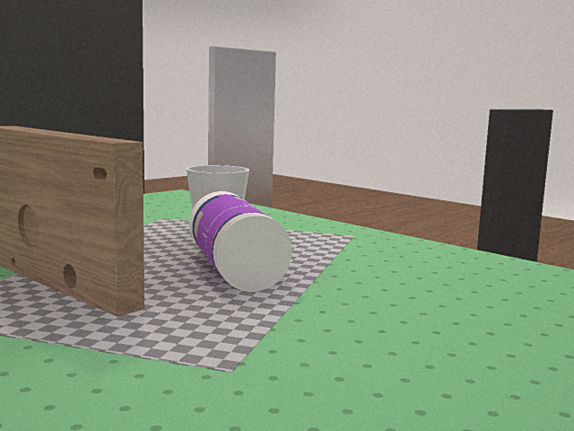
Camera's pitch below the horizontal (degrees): 11°
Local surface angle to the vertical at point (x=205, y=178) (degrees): 8°
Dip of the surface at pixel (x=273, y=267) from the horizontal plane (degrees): 90°
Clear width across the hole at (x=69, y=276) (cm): 2.1 cm
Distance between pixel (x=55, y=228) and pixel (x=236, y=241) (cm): 15.4 cm
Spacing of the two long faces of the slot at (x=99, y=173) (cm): 0.9 cm
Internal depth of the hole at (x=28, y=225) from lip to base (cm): 0.5 cm
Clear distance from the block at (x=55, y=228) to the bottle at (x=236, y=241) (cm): 6.9 cm
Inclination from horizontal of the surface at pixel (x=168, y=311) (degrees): 0°
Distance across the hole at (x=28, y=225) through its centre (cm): 3.9 cm
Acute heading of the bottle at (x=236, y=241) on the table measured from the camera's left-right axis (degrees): 72°
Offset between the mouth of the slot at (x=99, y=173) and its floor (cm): 1.0 cm
